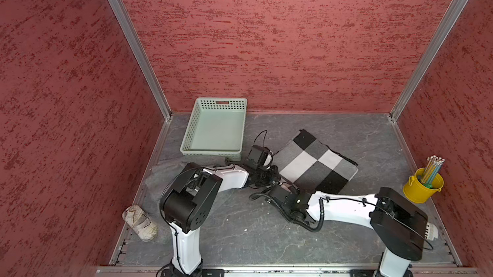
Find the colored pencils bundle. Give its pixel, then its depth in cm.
(433, 164), 84.8 cm
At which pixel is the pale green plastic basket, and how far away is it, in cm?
(215, 126), 119.6 cm
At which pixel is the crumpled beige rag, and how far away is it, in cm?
(142, 224), 83.8 cm
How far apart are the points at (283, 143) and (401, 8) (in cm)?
69.6
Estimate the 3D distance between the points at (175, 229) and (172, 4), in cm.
76.2
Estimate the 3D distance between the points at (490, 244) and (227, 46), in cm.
112.5
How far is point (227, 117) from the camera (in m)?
1.219
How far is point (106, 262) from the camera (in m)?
0.824
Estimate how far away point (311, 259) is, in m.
0.803
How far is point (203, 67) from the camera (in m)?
1.051
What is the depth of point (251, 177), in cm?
74.1
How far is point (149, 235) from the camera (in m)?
0.820
